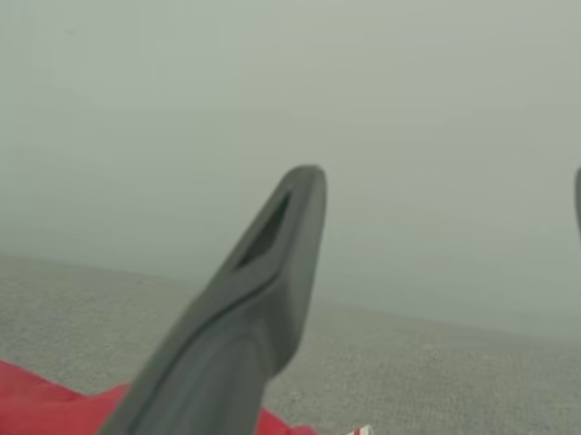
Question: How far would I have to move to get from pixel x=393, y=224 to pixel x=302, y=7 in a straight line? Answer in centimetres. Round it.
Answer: 24

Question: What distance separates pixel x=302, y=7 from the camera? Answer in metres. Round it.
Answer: 0.60

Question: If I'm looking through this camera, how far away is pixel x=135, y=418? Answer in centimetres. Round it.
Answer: 7

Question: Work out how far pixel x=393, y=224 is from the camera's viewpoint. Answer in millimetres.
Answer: 654

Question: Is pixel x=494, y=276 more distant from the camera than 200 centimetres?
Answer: no

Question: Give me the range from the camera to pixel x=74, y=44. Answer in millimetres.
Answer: 711

